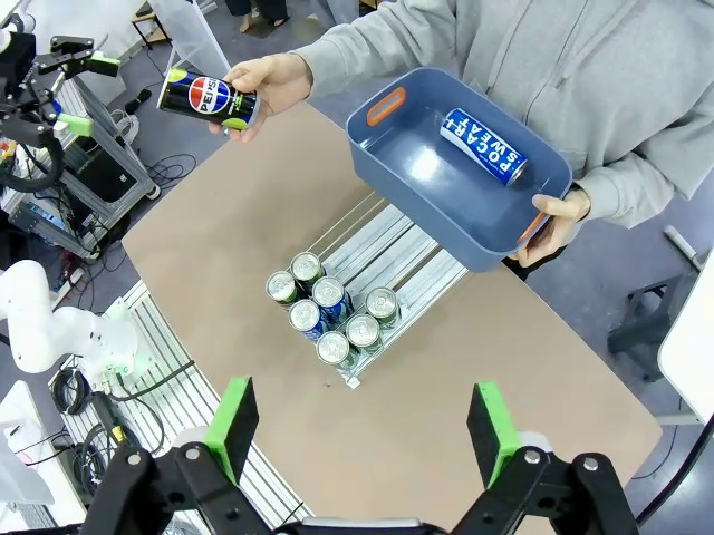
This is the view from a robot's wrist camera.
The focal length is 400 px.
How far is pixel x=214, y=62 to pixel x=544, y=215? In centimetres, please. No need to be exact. Roughly 198 cm.
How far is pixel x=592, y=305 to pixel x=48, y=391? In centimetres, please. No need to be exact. Roughly 283 cm.
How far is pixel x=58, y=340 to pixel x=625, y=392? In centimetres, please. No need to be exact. Roughly 117 cm.
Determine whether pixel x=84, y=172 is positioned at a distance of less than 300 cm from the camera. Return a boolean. True
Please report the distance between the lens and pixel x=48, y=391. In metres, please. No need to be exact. 1.71 m, roughly.
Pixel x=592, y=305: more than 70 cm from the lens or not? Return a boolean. True
